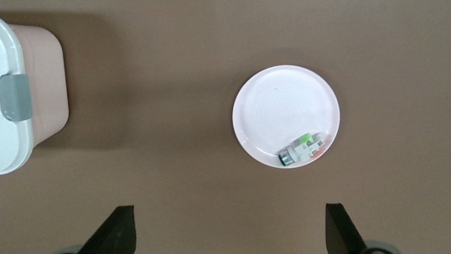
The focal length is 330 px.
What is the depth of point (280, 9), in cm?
54.7
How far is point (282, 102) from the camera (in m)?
0.576
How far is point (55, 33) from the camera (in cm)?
58.3
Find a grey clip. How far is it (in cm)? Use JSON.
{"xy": [13, 98], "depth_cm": 44.6}
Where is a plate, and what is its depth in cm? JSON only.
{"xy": [274, 101], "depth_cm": 57.6}
